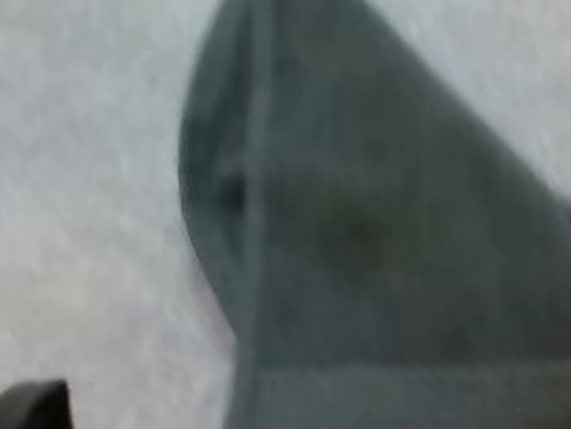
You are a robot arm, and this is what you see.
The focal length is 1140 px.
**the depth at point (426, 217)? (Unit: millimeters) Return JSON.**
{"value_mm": 399}

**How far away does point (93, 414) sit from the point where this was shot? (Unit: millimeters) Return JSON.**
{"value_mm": 417}

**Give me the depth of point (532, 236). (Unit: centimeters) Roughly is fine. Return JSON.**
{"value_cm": 39}

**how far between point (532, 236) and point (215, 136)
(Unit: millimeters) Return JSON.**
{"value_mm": 129}

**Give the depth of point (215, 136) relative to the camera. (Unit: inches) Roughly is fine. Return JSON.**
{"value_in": 17}

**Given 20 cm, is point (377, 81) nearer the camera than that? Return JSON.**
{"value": false}

